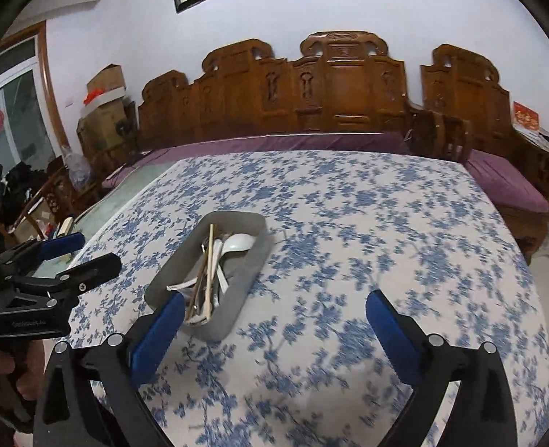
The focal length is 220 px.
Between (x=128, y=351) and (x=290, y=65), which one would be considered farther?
(x=290, y=65)

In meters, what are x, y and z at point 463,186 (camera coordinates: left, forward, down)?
(-0.507, 0.434, -0.104)

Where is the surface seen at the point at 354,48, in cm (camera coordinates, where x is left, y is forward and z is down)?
(-45.7, 93.8, -102.2)

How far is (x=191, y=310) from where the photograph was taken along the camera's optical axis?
11.47 inches

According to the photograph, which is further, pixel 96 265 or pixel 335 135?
pixel 335 135

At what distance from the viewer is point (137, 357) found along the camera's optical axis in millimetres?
62

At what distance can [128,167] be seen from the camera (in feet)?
4.699

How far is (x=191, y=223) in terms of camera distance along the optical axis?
47.8 centimetres

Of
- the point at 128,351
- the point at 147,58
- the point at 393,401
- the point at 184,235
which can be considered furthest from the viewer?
the point at 147,58

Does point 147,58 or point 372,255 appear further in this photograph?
point 147,58

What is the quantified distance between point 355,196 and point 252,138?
1005mm

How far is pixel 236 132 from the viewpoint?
1417mm

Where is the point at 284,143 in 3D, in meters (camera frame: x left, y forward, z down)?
(-0.054, 1.131, -0.421)

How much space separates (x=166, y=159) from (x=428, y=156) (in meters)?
1.491

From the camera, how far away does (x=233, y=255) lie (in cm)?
37.2

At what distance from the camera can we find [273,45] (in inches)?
42.91

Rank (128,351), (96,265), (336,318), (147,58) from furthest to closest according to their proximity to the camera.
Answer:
(147,58), (336,318), (96,265), (128,351)

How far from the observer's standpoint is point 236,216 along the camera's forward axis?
0.388 meters

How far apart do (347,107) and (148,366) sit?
4.493 feet

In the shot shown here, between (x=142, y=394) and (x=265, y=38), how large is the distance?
65.74 inches

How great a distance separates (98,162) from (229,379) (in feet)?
6.527

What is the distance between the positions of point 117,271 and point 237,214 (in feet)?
0.869

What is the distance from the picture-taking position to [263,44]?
108.1cm
